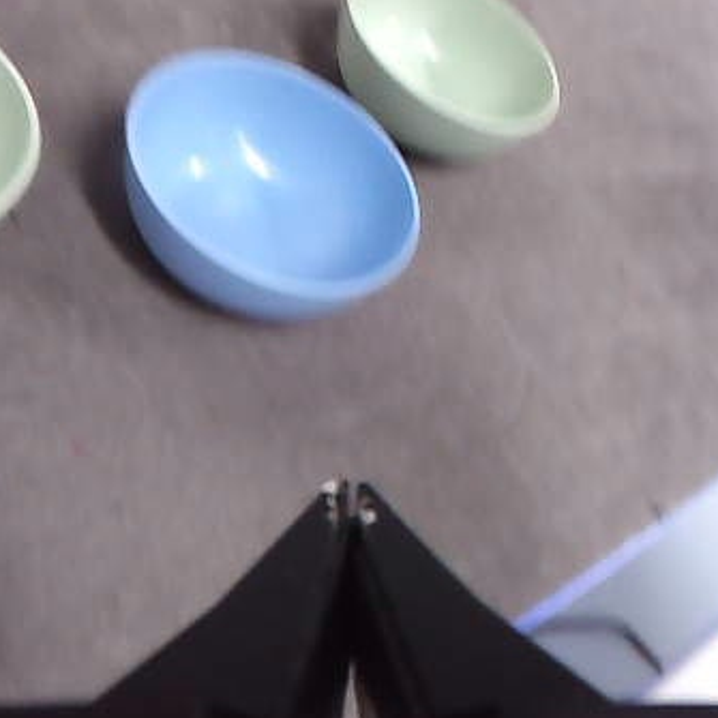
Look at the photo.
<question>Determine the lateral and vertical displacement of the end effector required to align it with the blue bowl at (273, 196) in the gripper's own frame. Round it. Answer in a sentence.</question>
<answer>To center the blue bowl at (273, 196) on the tool axis, the gripper moves 0.04 m left and 0.04 m down.</answer>
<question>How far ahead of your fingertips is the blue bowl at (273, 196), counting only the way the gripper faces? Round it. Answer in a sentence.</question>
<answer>Along where the gripper points, the separation between its tips and the blue bowl at (273, 196) is 0.36 m.</answer>
